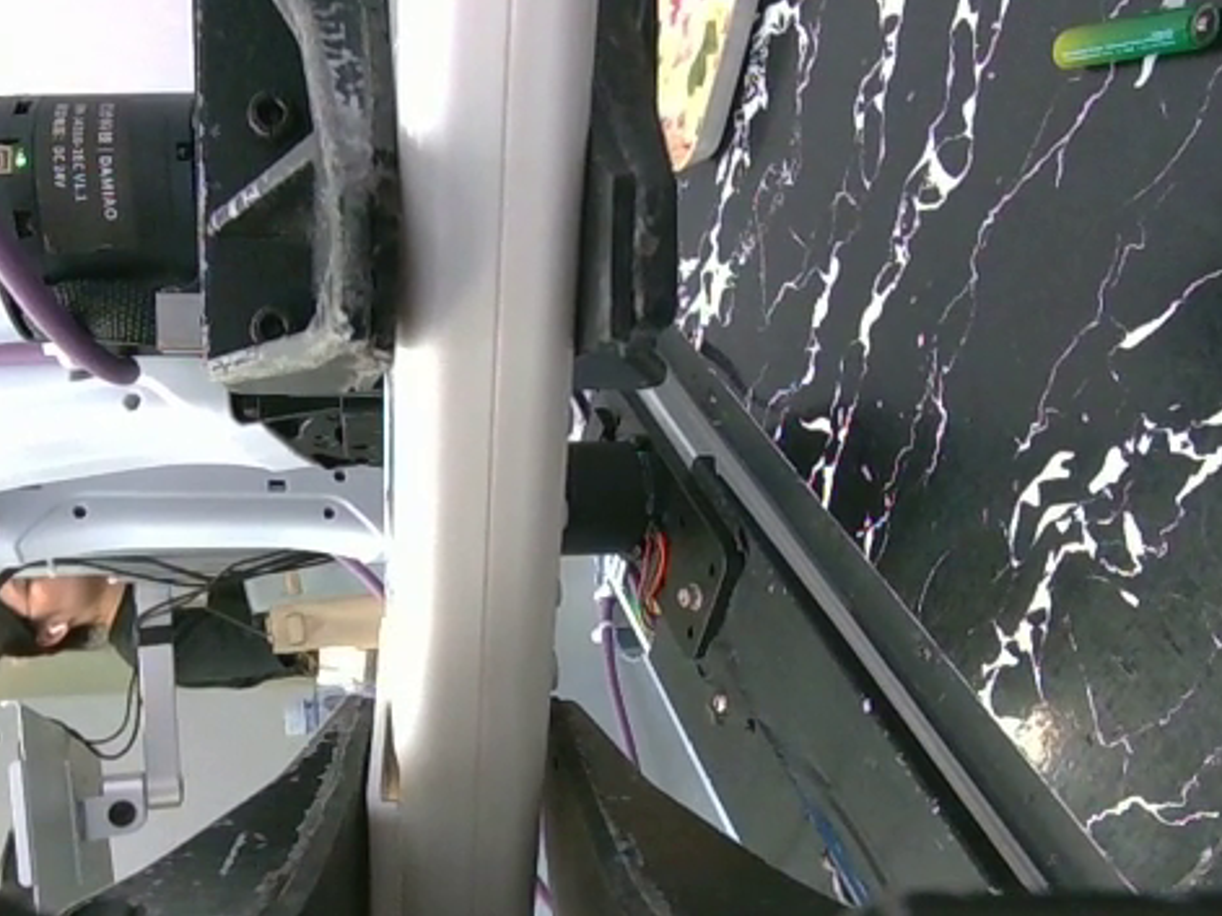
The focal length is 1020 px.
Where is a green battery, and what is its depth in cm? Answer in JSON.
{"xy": [1181, 29], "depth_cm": 24.6}
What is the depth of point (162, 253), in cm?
22.5
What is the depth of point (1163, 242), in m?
0.261
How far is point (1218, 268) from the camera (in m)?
0.248
